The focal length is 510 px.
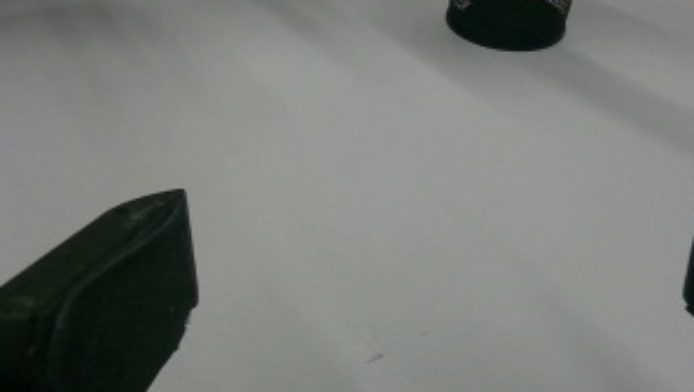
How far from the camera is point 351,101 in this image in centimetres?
28.1

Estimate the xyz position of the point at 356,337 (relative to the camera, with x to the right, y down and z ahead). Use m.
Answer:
(0.004, 0.049, 0.179)

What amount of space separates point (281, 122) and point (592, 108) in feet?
0.560

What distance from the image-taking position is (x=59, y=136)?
26.5cm

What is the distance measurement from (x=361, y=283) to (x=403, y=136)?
0.092m

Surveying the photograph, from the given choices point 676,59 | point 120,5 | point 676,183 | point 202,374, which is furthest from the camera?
point 120,5

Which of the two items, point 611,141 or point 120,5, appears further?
point 120,5

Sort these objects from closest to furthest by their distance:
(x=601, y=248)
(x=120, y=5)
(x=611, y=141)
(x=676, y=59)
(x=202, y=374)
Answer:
(x=202, y=374), (x=601, y=248), (x=611, y=141), (x=676, y=59), (x=120, y=5)

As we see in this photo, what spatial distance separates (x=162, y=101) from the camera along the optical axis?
28.5 cm

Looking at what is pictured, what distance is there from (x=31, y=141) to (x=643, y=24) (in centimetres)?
38.7

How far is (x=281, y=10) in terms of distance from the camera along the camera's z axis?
362 mm

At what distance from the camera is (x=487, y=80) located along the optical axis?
0.960ft

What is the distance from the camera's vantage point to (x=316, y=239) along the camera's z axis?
0.211 metres

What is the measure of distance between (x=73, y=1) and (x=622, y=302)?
1.309ft

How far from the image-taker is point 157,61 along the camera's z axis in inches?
12.38

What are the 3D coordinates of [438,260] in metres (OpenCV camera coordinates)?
(0.037, 0.026, 0.201)

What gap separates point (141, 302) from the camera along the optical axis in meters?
0.072

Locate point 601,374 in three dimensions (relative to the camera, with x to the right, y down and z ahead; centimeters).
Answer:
(8.5, 6.0, 16.4)

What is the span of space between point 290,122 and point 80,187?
0.329 feet

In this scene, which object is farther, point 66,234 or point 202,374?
point 66,234

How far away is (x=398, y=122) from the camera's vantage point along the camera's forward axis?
0.266 m

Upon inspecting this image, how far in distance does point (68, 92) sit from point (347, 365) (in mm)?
226

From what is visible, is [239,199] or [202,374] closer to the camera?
[202,374]
